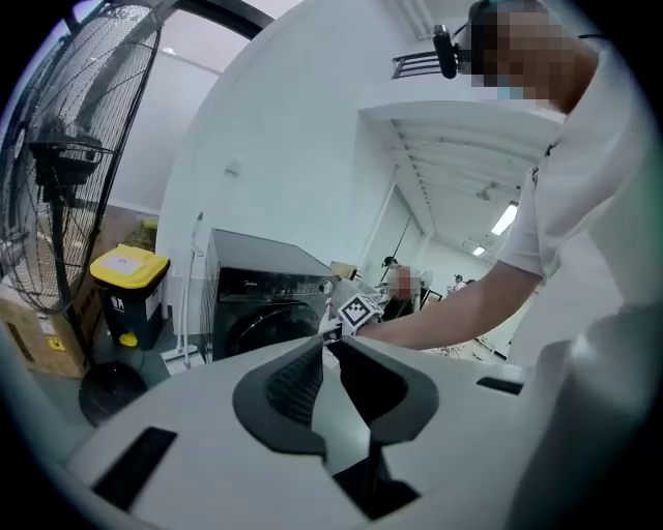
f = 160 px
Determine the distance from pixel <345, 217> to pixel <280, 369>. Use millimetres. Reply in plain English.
The direct distance between pixel <345, 217> and pixel <280, 369> works out to 1841 mm.
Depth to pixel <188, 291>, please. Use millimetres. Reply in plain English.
Measured from the camera, pixel <188, 291> is 549 mm away.
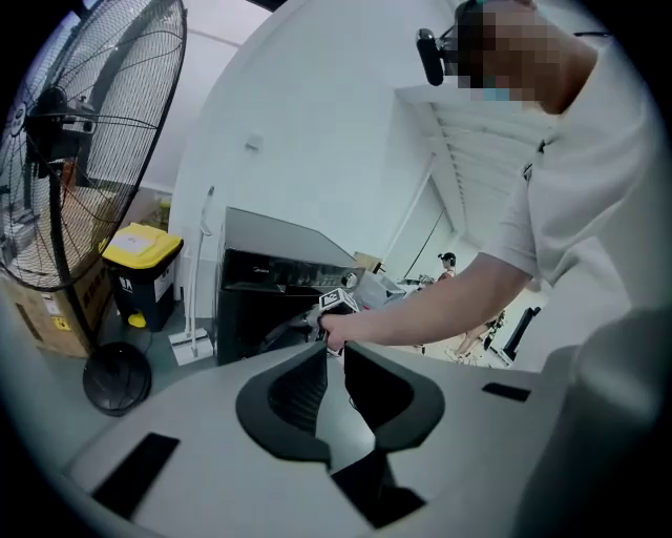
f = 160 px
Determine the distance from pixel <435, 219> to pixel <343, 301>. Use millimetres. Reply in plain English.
The direct distance between pixel <435, 219> and pixel <343, 301> works out to 3528 mm.
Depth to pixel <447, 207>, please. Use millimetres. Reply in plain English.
Measured from the camera, pixel <447, 207> is 3003 mm away.
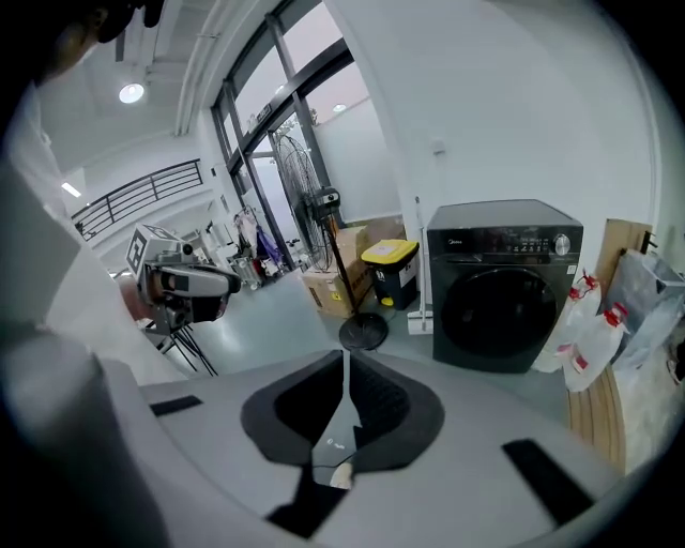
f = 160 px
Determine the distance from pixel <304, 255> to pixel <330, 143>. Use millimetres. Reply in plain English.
The direct distance between pixel <304, 255> and pixel <330, 143> works out to 1341 mm.
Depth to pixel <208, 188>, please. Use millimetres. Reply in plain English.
Measured from the camera, pixel <208, 188> is 3206 mm away.
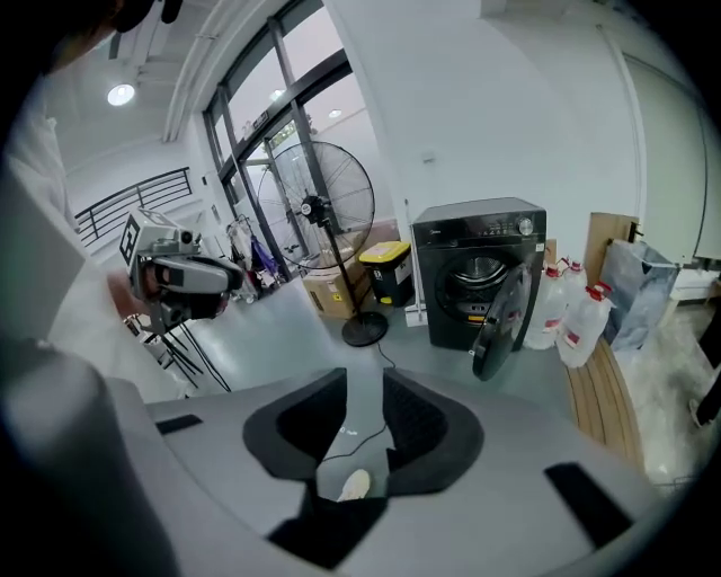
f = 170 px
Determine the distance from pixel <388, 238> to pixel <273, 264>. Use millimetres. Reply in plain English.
The direct distance between pixel <388, 238> and pixel <273, 264> works out to 2181 mm.
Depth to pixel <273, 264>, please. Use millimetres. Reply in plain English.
Measured from the camera, pixel <273, 264> is 2920 mm away.
